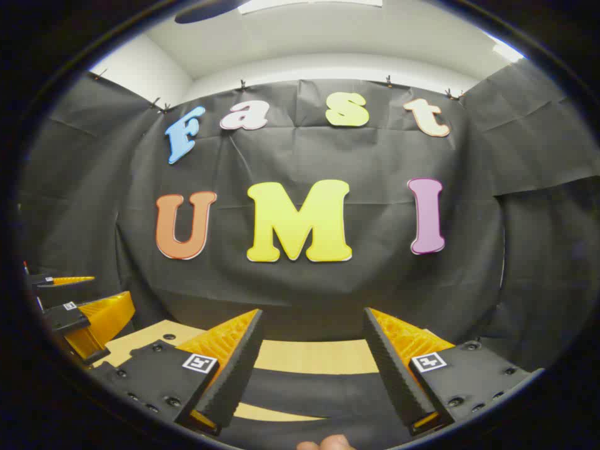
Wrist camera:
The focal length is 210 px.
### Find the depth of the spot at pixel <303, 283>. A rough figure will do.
61 cm

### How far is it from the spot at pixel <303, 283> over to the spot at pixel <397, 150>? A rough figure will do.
66 cm

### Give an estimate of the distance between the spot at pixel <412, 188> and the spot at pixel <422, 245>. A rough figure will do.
24 cm

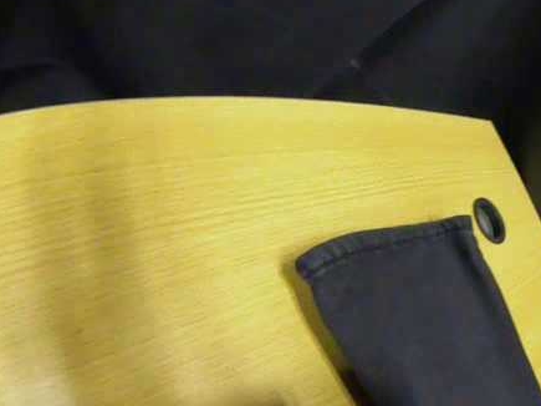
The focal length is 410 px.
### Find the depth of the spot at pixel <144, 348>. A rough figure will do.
17 cm

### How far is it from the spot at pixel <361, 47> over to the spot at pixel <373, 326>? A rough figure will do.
52 cm

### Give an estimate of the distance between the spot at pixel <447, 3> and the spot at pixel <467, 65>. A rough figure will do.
12 cm

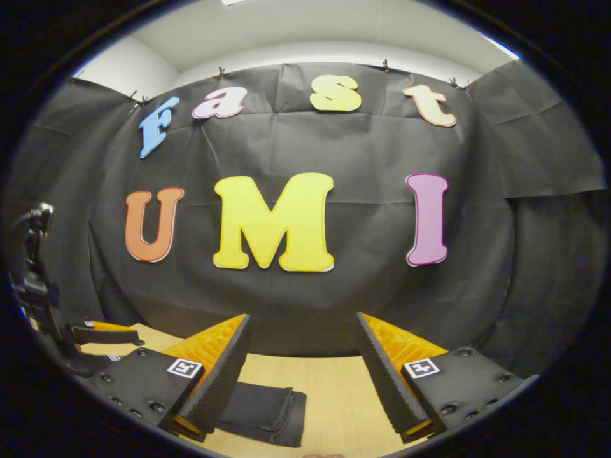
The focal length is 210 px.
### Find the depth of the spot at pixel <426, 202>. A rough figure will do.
53 cm

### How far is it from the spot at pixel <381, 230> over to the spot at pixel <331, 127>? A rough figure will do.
41 cm

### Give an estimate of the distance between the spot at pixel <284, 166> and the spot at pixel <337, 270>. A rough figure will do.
38 cm

